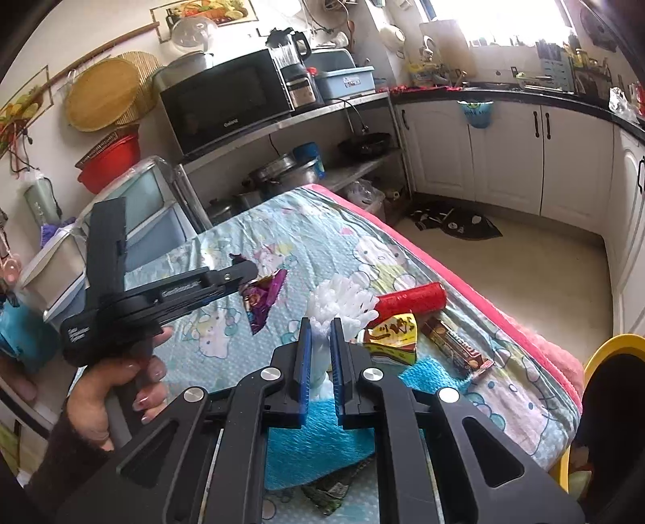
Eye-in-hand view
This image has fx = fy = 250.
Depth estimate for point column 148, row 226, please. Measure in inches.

26.8 inches

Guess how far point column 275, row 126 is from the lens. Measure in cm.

81.2 centimetres

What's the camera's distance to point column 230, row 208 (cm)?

104.3 centimetres

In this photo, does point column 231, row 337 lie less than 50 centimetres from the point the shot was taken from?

Yes

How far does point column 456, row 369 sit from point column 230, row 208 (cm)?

106.6 centimetres

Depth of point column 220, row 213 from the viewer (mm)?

1008 millimetres

